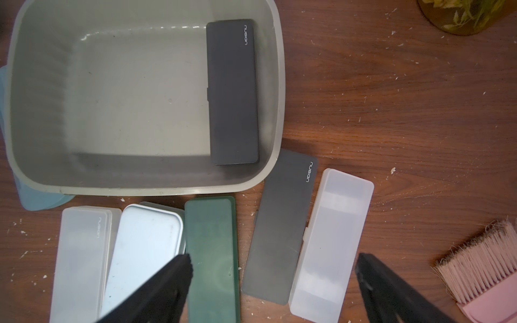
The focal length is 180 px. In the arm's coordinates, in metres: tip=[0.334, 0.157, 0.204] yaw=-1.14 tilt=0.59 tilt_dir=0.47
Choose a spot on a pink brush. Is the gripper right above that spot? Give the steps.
Pink brush: at (476, 271)
Spot straight below the gripper: (269, 216)
Offset right in the picture ≈ 0.299 m
Offset up in the picture ≈ -0.073 m
Picture right, in the arm's axes = (cos(yaw), sin(yaw)) = (cos(-1.14), sin(-1.14)) = (0.418, -0.909)
Picture up, in the arm's axes = (-sin(yaw), cos(yaw)) = (0.909, 0.418)
Move = offset right × picture right + offset up × picture up = 0.299 × (0.418, -0.909) + (-0.073) × (0.909, 0.418) = (0.059, -0.302) m
Target = tip + move = (0.334, 0.157) + (0.059, -0.302) = (0.393, -0.145) m
Distance to move = √(0.059² + (-0.302)²) = 0.308 m
Lined up (within 0.02 m)? 0.308 ≥ 0.02, so no
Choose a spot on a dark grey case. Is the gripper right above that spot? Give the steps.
Dark grey case: at (282, 213)
Spot straight below the gripper: (269, 216)
Offset right in the picture ≈ 0.020 m
Offset up in the picture ≈ 0.004 m
Picture right, in the arm's axes = (cos(yaw), sin(yaw)) = (cos(-1.14), sin(-1.14)) = (0.418, -0.909)
Picture up, in the arm's axes = (-sin(yaw), cos(yaw)) = (0.909, 0.418)
Move = offset right × picture right + offset up × picture up = 0.020 × (0.418, -0.909) + 0.004 × (0.909, 0.418) = (0.012, -0.017) m
Target = tip + move = (0.334, 0.157) + (0.012, -0.017) = (0.346, 0.140) m
Distance to move = √(0.012² + (-0.017)²) = 0.021 m
Lined up (within 0.02 m)? 0.021 ≥ 0.02, so no
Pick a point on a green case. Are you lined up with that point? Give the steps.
Green case: at (210, 218)
Spot straight below the gripper: (269, 216)
Offset right in the picture ≈ -0.082 m
Offset up in the picture ≈ -0.003 m
Picture right, in the arm's axes = (cos(yaw), sin(yaw)) = (cos(-1.14), sin(-1.14)) = (0.418, -0.909)
Picture up, in the arm's axes = (-sin(yaw), cos(yaw)) = (0.909, 0.418)
Move = offset right × picture right + offset up × picture up = -0.082 × (0.418, -0.909) + (-0.003) × (0.909, 0.418) = (-0.037, 0.073) m
Target = tip + move = (0.334, 0.157) + (-0.037, 0.073) = (0.297, 0.230) m
Distance to move = √((-0.037)² + 0.073²) = 0.082 m
Lined up (within 0.02 m)? 0.082 ≥ 0.02, so no
